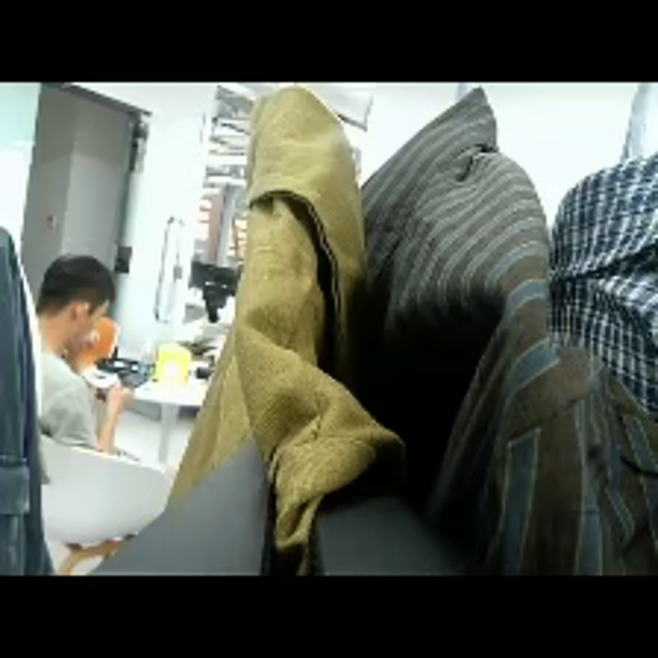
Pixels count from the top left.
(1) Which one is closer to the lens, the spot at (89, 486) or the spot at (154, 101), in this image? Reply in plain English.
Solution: Of the spot at (89, 486) and the spot at (154, 101), the camera is closer to the spot at (89, 486).
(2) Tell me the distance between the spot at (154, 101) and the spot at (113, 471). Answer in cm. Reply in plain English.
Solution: The distance of the spot at (154, 101) from the spot at (113, 471) is about 398 cm.
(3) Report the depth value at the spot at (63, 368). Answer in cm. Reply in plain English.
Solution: Relative to the camera, the spot at (63, 368) sits at a depth of 183 cm.
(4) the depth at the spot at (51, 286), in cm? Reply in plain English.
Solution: Looking through the camera, the spot at (51, 286) is about 193 cm away.
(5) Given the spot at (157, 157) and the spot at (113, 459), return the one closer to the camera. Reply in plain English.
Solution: Looking at the spot at (157, 157) and the spot at (113, 459), the camera sits closer to the spot at (113, 459).
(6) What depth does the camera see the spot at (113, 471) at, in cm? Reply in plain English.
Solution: From where the picture was taken, the spot at (113, 471) is about 172 cm away.
